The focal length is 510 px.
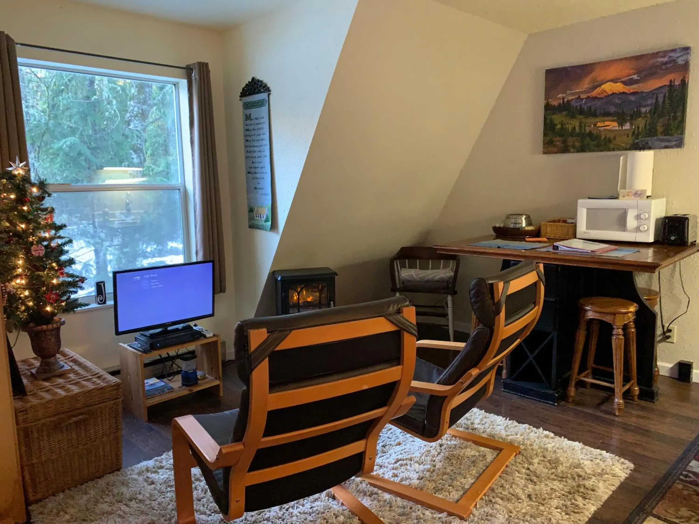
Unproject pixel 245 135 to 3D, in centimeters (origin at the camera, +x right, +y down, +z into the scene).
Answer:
(-73, -88, 356)

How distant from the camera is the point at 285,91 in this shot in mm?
3160

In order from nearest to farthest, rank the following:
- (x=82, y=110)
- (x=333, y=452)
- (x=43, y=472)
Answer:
(x=333, y=452), (x=43, y=472), (x=82, y=110)

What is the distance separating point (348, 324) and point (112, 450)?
1.64 metres

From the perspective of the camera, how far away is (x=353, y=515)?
2.05 m

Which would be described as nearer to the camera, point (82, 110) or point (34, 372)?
point (34, 372)

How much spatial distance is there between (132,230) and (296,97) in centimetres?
148

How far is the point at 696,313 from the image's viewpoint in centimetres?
326

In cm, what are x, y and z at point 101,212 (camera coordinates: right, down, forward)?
(-163, -32, 336)

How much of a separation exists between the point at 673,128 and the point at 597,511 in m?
2.36

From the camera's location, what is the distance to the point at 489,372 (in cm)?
222

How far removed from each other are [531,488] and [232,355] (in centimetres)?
245

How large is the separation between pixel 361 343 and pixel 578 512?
131 cm

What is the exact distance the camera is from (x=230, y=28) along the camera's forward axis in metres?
3.50

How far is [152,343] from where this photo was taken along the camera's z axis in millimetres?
2969

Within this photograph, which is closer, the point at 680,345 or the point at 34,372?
the point at 34,372

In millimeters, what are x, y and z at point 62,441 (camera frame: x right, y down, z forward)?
(-1259, 785, 2238)

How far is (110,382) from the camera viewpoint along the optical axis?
238cm

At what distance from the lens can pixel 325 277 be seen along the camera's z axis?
361 centimetres

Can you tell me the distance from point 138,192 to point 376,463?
243cm

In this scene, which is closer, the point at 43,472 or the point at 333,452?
the point at 333,452

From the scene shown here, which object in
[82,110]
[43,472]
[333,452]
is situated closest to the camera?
[333,452]

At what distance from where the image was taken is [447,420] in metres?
2.03
